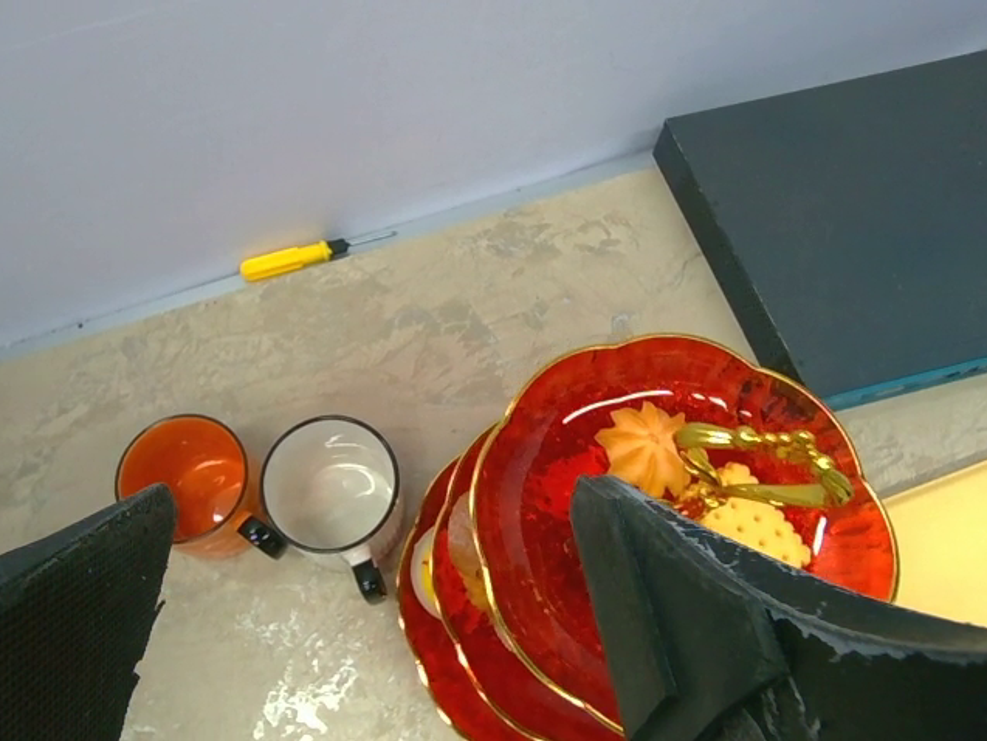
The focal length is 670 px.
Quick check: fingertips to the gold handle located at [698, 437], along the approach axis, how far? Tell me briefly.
87mm.
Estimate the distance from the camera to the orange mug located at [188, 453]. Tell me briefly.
Looks like 472mm.
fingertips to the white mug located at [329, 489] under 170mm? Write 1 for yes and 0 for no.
0
